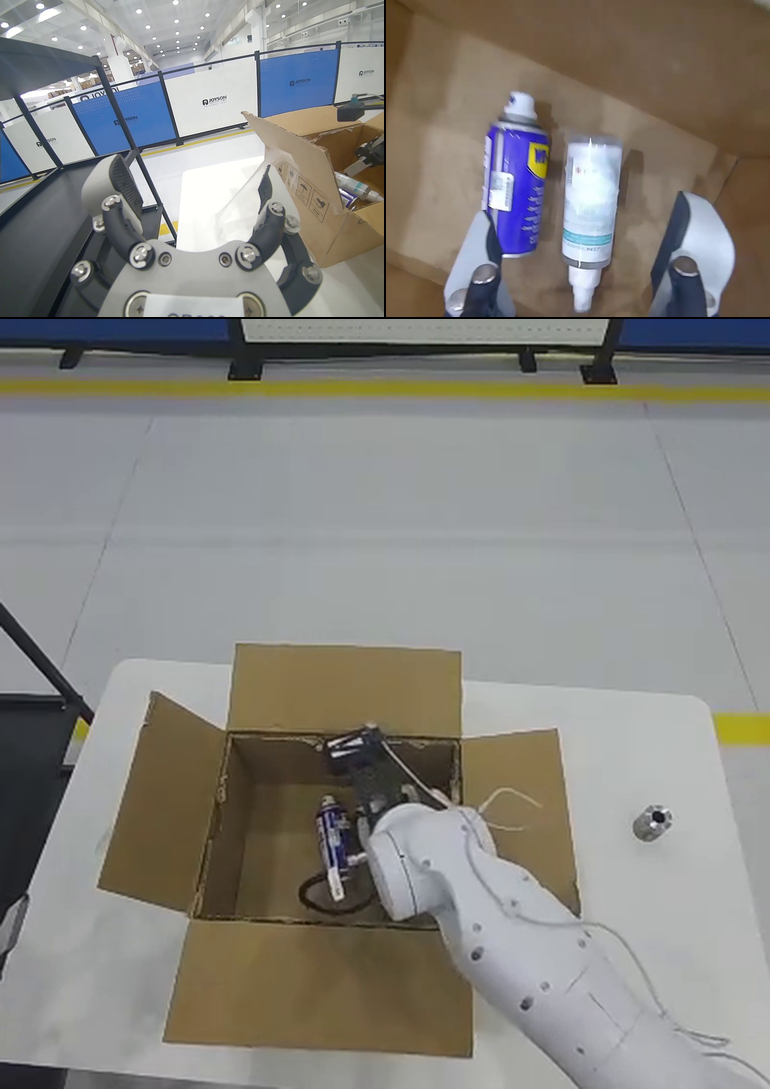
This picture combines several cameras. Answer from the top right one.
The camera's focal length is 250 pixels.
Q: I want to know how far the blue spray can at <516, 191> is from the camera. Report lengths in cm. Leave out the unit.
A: 17.6
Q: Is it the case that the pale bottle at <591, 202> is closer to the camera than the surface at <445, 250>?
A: Yes.
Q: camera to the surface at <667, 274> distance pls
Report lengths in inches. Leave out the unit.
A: 3.0
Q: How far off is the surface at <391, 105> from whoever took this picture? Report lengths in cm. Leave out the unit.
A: 22.4
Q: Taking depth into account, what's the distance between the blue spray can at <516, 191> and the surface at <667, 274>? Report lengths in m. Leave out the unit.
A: 0.124
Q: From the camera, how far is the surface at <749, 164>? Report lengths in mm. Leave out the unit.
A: 182
